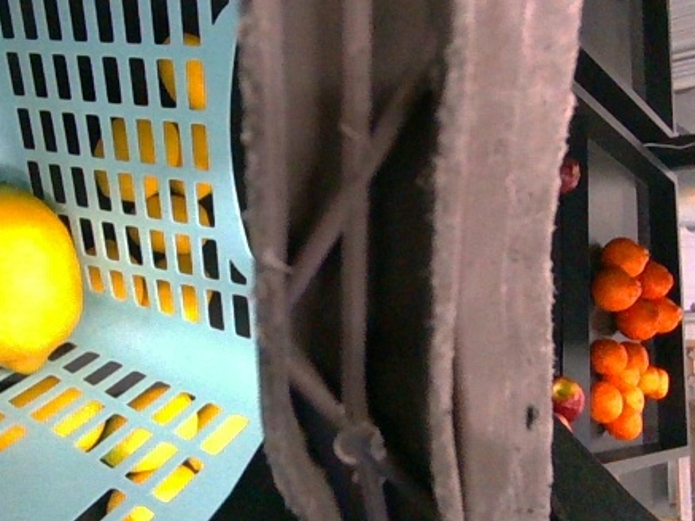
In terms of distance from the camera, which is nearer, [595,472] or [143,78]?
[595,472]

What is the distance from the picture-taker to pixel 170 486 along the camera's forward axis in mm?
273

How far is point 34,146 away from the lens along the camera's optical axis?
1.067 feet

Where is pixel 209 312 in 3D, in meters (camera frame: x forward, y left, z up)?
(0.323, 0.070, -0.026)

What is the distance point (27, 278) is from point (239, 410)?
0.123 m

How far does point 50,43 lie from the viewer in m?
0.299

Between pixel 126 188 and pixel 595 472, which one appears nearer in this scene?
pixel 595 472

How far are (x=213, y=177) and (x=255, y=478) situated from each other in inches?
8.65

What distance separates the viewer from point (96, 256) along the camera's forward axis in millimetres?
336

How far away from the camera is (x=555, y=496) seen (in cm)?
7.6

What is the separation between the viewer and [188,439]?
0.289 m

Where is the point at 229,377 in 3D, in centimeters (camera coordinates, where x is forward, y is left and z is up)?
(31.2, 5.7, -5.7)

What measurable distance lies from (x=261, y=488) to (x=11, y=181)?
0.309 m

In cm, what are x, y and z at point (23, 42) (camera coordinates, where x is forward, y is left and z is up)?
(30.3, 16.0, 10.7)

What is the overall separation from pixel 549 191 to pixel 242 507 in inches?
2.20

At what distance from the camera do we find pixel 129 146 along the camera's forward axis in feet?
0.998

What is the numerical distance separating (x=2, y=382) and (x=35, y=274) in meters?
0.054

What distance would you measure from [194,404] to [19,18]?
0.205m

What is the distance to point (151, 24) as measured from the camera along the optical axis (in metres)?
0.274

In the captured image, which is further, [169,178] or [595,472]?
[169,178]

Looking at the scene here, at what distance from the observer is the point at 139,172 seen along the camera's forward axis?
30.8 cm
